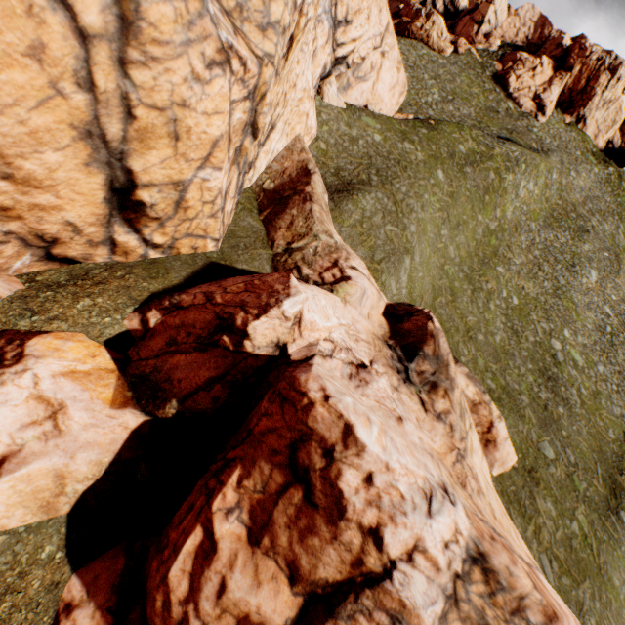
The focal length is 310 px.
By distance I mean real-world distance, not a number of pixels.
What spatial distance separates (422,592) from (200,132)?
15.1m

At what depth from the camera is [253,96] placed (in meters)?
12.1

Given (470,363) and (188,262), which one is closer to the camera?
(188,262)

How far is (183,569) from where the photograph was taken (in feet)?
24.7

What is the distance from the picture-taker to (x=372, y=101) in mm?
30469

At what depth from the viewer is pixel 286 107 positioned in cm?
1878

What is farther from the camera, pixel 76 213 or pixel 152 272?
pixel 152 272

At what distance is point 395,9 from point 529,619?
87.4 m

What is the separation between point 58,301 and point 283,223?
37.4 feet

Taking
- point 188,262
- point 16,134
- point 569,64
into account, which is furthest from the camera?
point 569,64

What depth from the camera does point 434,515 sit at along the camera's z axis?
8.70 metres

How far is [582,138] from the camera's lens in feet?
193

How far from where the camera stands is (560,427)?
24312 millimetres

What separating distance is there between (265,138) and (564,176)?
54354mm

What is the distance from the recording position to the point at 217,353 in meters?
11.0

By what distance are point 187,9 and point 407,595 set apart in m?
15.4

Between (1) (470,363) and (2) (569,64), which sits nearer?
(1) (470,363)

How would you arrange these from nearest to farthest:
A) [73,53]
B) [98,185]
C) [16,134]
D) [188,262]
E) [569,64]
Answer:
[73,53] < [16,134] < [98,185] < [188,262] < [569,64]

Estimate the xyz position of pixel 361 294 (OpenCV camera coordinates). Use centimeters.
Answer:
(272, -100, 1722)

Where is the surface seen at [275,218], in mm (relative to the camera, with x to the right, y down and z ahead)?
(-2186, -5626, 18656)

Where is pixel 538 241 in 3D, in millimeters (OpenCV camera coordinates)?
(27830, -8716, 38469)

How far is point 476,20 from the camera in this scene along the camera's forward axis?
60125 millimetres

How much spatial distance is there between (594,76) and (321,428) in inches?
3257
